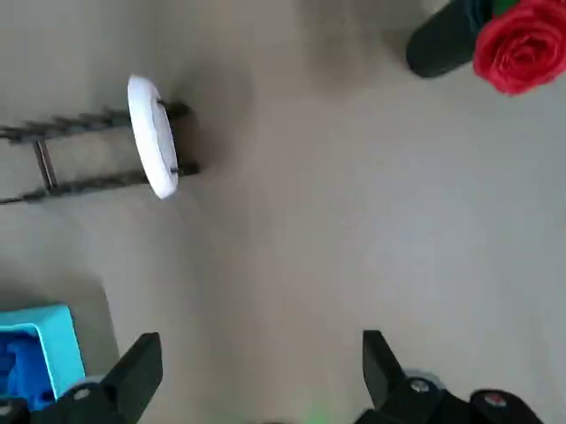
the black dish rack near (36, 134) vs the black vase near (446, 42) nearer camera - The black vase
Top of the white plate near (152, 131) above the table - 18.1 cm
